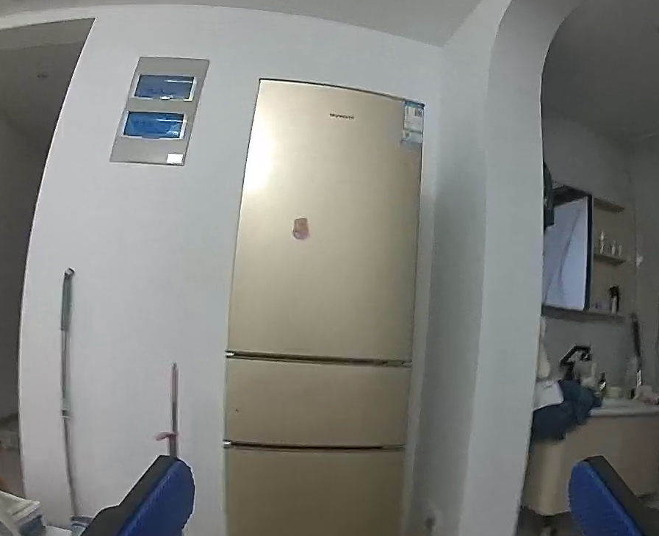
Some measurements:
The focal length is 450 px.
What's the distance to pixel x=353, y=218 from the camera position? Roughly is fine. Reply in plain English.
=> Around 4 ft.
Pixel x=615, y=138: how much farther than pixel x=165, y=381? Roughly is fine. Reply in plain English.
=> About 2 ft.
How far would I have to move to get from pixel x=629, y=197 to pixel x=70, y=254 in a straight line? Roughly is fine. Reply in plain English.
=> Around 9 ft.
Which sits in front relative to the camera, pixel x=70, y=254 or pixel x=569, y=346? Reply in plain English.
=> That would be pixel x=70, y=254.
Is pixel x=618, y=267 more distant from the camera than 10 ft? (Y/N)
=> N
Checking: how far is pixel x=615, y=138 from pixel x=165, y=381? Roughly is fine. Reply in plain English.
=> Roughly 9 ft in a straight line.
